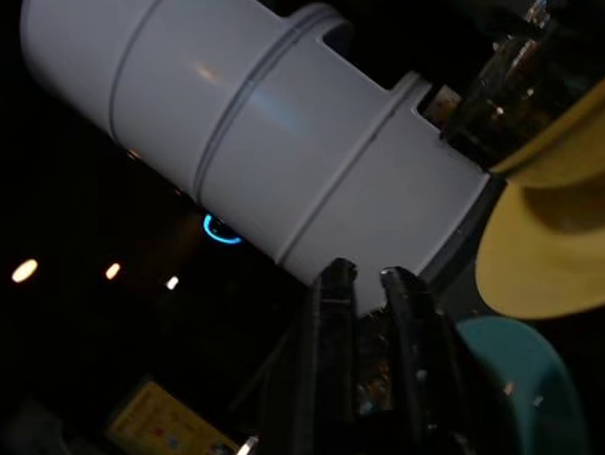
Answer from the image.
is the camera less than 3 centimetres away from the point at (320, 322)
No.

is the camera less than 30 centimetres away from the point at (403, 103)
No.

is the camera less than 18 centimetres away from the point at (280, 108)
No.

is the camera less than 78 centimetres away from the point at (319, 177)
Yes.

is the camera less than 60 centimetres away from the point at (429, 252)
Yes.

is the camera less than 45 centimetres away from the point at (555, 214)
Yes.

